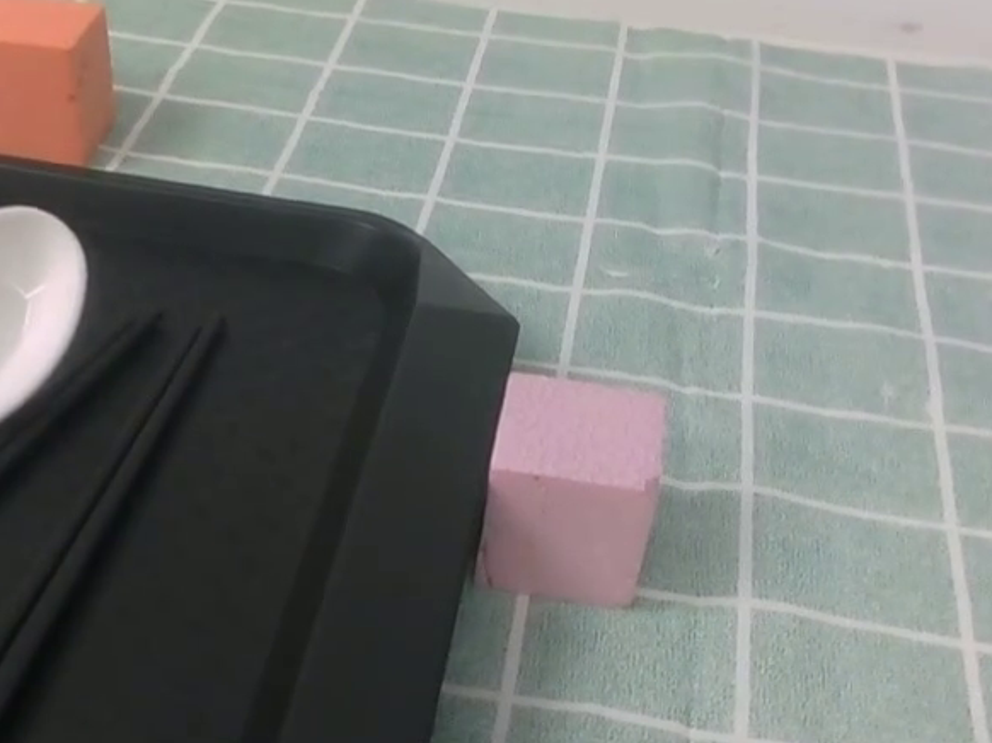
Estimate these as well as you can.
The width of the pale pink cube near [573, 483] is 0.04 metres.
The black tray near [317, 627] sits 0.29 metres from the camera.
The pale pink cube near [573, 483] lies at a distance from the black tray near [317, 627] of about 0.07 metres.
